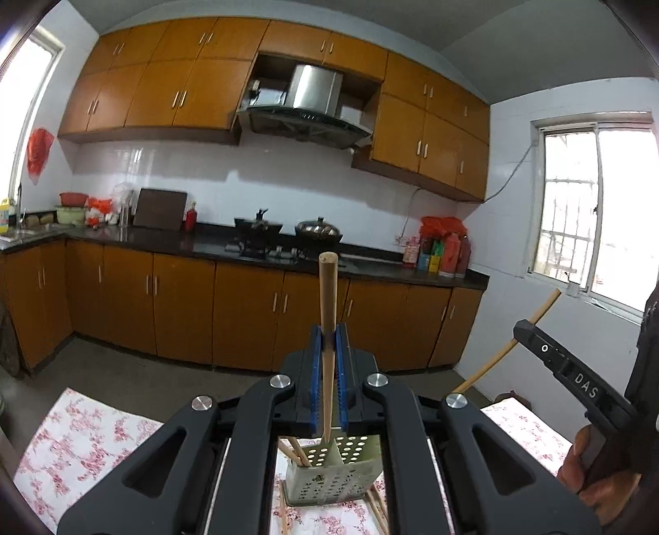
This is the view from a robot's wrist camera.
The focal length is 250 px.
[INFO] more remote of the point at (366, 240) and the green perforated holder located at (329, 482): The point at (366, 240)
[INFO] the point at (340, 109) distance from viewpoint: 1.79 m
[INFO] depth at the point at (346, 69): 1.38 m
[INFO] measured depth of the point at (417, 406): 0.06 m
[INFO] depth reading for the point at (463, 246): 1.91 m
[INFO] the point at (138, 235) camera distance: 1.30 m
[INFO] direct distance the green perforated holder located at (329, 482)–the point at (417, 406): 0.31 m
